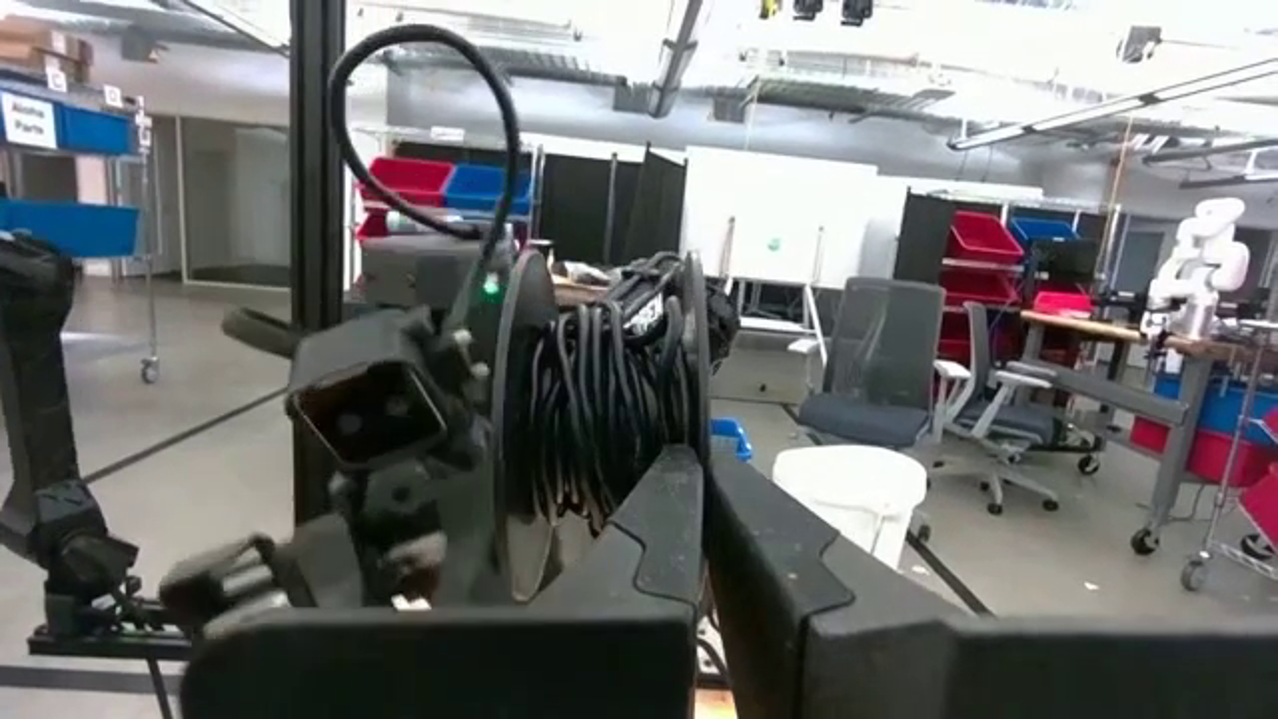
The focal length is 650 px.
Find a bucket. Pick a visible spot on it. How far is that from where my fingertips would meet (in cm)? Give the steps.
Where the fingertips would meet: pixel (704, 473), depth: about 10.9 cm
Bucket: pixel (859, 486), depth: about 178.5 cm
Forward = object depth - fingertip depth = 178.5 - 10.9 = 167.6 cm
Right of the fingertips: about 59.1 cm
Down from the fingertips: about 32.3 cm
Distance = sqrt(forward^2 + right^2 + down^2) = sqrt(167.6^2 + 59.1^2 + 32.3^2) = 180.6 cm
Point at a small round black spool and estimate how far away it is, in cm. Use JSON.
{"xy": [530, 310], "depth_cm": 13.0}
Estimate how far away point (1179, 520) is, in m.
3.315
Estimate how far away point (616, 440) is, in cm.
12.0
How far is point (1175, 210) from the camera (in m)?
5.206
